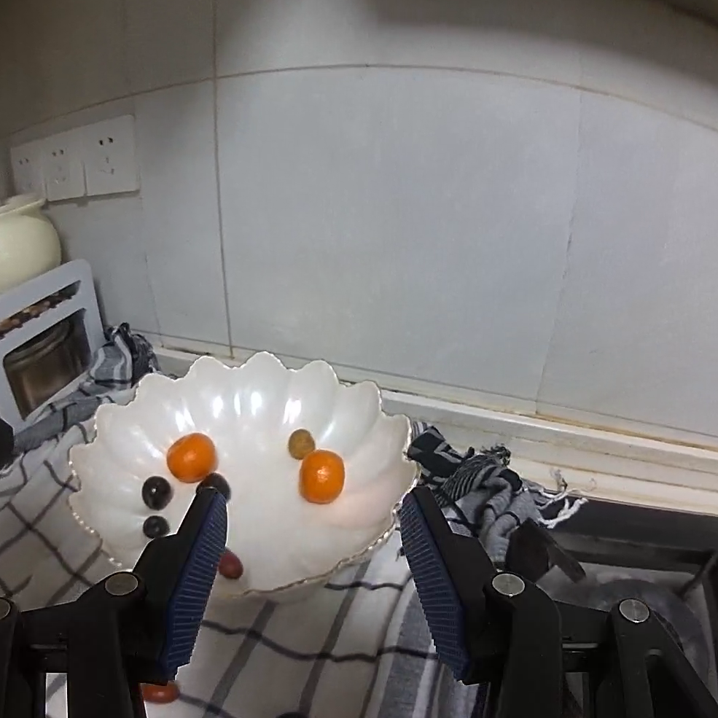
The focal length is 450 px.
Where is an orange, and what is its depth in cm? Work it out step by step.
Pixel: (321, 472)
Endpoints: (321, 449), (321, 503)
Apparent size = 503 − 449 = 54 px
Physical size ≈ 4.5 cm
Distance = focal length × physical size ÷ apparent size = 450 × 4.5 ÷ 54 = 37.5 cm
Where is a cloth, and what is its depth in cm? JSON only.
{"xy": [345, 657], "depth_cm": 25.6}
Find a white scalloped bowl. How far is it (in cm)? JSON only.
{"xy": [289, 541], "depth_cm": 33.8}
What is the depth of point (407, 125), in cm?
32.9
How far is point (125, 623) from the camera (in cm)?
6.7
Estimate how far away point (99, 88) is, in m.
0.40
